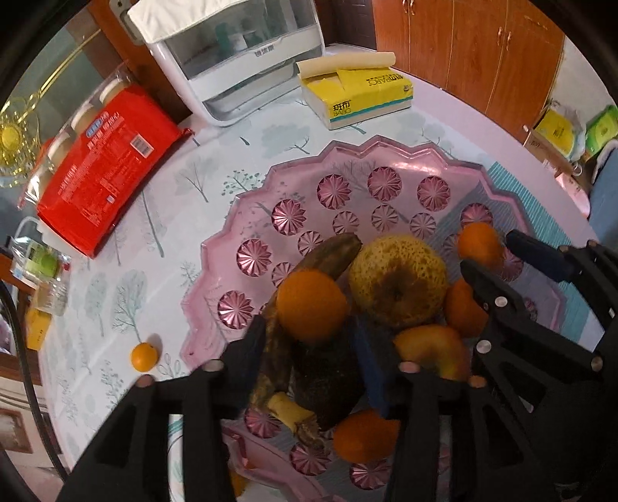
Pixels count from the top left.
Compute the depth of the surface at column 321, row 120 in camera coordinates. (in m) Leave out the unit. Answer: 0.290
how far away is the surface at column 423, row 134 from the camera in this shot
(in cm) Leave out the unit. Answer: 24.8
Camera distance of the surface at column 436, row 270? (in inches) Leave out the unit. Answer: 5.3
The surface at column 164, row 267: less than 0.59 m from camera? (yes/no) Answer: yes
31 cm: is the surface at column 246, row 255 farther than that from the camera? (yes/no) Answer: no
